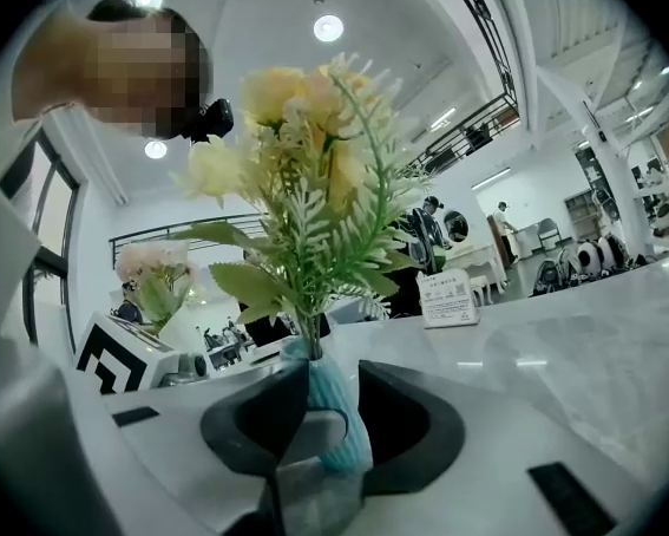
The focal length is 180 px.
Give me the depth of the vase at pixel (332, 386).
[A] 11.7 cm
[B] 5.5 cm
A
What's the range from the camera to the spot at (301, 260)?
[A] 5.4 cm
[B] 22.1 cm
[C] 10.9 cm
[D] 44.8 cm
C
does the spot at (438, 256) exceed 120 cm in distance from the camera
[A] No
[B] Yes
A
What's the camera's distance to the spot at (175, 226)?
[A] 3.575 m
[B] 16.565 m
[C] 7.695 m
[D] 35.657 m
A
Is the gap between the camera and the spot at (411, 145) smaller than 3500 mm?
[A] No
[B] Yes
A
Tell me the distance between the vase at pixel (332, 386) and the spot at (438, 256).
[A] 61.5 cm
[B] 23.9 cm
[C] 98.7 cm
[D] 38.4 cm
C
